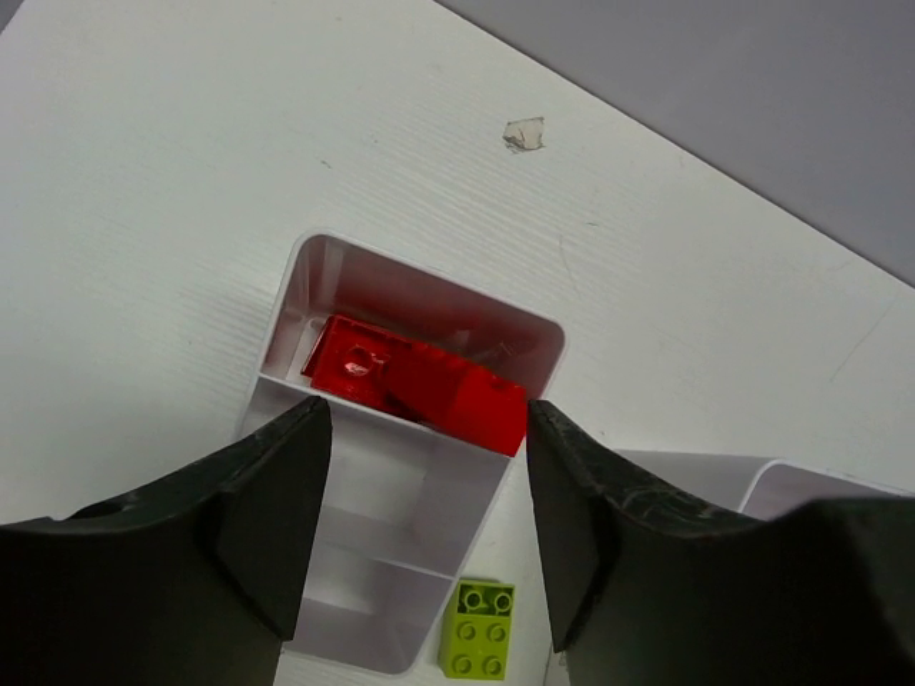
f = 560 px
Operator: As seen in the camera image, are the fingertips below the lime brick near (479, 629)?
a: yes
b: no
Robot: b
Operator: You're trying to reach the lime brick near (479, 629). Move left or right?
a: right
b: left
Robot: a
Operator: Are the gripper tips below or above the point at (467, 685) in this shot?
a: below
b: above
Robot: b
